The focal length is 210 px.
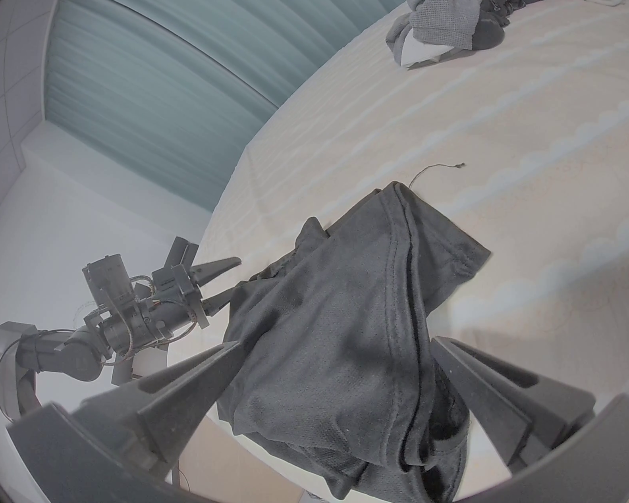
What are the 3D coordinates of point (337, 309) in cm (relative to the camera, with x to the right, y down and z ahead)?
(1.7, 4.3, 14.9)

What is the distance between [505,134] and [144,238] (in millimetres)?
2824

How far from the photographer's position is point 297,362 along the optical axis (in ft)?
0.497

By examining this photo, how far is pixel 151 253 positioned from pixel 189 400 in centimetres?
267.7

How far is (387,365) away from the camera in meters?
0.106

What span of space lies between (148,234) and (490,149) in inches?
111.15

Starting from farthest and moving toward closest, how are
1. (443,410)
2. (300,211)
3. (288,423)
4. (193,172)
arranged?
(193,172) → (300,211) → (288,423) → (443,410)

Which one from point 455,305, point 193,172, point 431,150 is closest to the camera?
point 455,305

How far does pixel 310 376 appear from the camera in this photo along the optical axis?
137 millimetres

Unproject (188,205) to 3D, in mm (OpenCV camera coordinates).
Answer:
(-1542, -540, 2270)

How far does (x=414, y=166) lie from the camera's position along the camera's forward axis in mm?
172

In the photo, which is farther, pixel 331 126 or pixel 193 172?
pixel 193 172

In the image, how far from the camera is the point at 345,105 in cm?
35.2

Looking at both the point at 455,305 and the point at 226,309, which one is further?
the point at 226,309

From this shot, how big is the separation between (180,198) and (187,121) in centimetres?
105.5

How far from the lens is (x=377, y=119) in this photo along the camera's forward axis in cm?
24.8

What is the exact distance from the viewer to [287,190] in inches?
14.85

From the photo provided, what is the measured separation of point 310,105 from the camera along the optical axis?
56.3 centimetres

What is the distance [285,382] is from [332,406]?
0.156 feet

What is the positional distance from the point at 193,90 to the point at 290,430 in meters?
1.950

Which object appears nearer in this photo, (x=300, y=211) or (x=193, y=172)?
(x=300, y=211)

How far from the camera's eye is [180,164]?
1.807 metres

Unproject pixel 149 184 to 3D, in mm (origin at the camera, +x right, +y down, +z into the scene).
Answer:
(-1937, -750, 1965)
